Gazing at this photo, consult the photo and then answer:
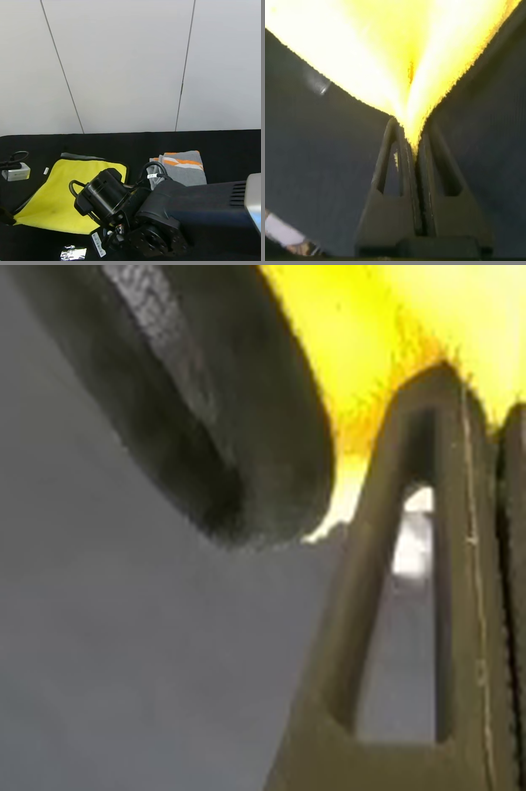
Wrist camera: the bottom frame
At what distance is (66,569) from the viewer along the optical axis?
0.708ft

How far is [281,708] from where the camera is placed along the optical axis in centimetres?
24.1

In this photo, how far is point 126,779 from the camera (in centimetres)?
24.9

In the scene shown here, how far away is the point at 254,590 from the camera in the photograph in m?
0.222

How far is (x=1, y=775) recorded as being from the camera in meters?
0.246

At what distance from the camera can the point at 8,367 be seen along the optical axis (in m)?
0.190
